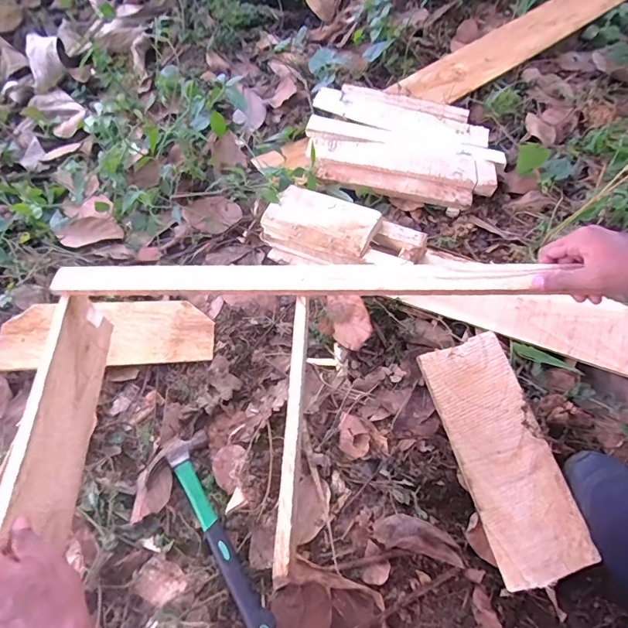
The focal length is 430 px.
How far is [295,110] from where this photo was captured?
3.018 feet

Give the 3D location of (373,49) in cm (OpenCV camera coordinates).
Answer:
(13.5, -59.7, 97.6)

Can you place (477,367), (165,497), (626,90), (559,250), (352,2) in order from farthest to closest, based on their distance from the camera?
(352,2), (626,90), (477,367), (165,497), (559,250)

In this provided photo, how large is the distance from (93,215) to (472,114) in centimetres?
77.6

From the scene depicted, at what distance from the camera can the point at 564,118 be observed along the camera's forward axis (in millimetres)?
908

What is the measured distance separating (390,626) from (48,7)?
1638 mm

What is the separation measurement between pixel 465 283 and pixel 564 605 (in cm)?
40.7

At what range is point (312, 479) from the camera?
0.588 metres

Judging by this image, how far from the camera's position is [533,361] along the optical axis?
63.2cm

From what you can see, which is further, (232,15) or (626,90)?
(232,15)

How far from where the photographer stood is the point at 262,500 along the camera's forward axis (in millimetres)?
569

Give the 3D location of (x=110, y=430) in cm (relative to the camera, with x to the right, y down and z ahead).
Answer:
(-28.8, 16.5, 61.6)

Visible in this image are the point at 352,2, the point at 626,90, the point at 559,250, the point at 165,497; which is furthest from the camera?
the point at 352,2

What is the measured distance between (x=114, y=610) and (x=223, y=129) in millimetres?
787

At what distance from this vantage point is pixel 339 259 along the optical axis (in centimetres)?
70.2

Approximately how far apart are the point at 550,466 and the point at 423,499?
0.562ft

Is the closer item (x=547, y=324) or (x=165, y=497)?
(x=165, y=497)

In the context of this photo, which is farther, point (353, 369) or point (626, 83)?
point (626, 83)

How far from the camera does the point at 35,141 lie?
3.072 ft

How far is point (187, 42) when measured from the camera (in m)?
1.116

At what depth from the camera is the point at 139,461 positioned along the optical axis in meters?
0.603

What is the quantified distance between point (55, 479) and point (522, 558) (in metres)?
0.559
